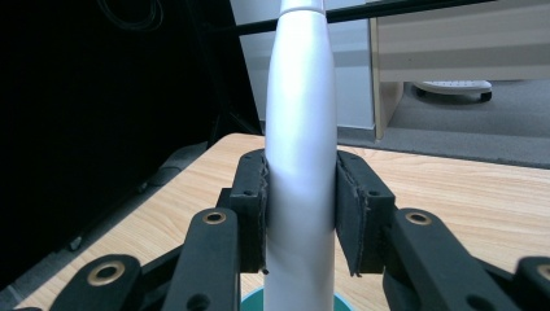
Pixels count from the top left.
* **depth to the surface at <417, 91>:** 1.823 m
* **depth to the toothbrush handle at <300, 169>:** 0.091 m
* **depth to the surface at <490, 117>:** 1.408 m
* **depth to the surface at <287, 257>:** 0.092 m
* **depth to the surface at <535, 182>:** 0.322 m
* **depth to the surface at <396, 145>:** 1.391 m
